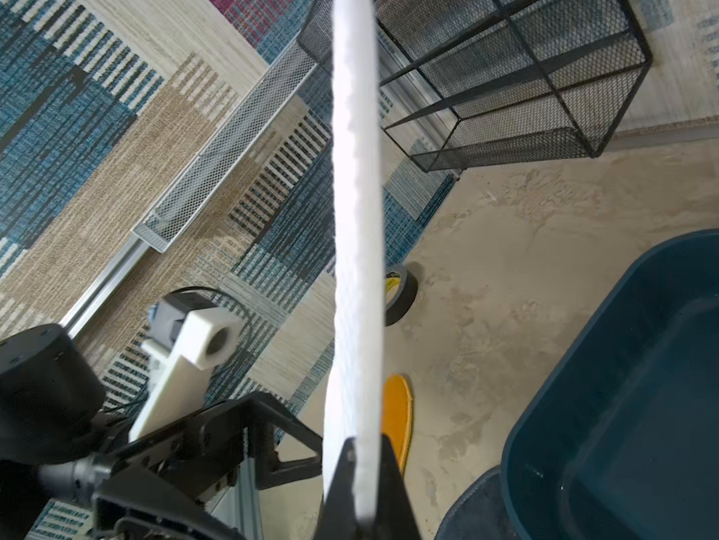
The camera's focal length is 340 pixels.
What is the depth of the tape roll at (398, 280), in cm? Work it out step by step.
Real size ≈ 8.9 cm
Edge pixels: (401, 265), (401, 317)
Size in pixels = 317 − 265 = 52 px
Distance from the camera = focal length × real size ÷ size in pixels = 340 × 8.9 ÷ 52 = 58.2 cm
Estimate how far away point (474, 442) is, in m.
0.356
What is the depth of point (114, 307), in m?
0.578
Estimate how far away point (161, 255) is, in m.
0.590
